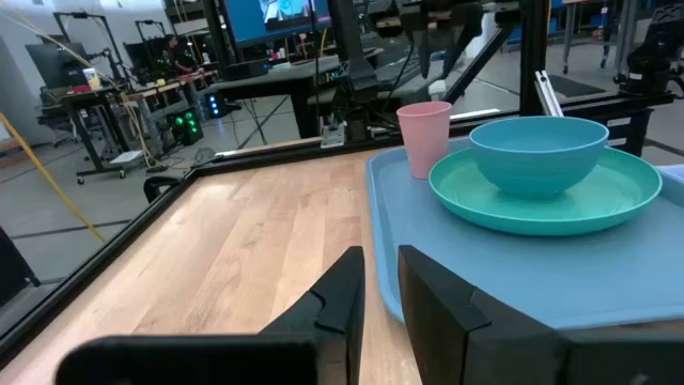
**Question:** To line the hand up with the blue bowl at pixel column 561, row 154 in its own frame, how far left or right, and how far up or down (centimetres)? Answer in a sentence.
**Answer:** In gripper coordinates, pointing the fingers straight at the blue bowl at pixel column 561, row 154 calls for a shift of 20.8 centimeters to the right and 2.3 centimeters down.

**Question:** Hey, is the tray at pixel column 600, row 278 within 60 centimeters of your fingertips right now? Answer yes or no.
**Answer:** yes

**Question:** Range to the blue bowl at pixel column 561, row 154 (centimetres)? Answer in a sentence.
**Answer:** It's roughly 34.8 centimeters from the lens.

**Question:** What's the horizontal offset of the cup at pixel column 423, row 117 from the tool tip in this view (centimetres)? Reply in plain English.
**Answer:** For the cup at pixel column 423, row 117: 10.4 centimeters to the right.

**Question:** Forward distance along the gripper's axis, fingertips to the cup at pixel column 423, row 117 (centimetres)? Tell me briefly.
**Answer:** 42.2 centimeters along the approach axis.

